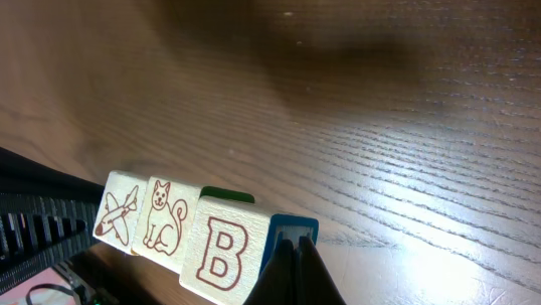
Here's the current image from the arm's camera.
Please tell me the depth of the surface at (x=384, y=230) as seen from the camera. 185 millimeters
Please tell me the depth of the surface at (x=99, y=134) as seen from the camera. 369 millimeters
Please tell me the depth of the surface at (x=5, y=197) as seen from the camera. 134 millimeters
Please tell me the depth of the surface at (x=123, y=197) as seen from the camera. 136 millimeters
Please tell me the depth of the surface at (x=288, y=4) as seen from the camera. 183 millimeters
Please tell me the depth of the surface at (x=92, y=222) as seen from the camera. 150 millimeters
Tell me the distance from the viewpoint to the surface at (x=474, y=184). 149 millimeters
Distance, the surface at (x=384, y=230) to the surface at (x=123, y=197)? 137 millimeters
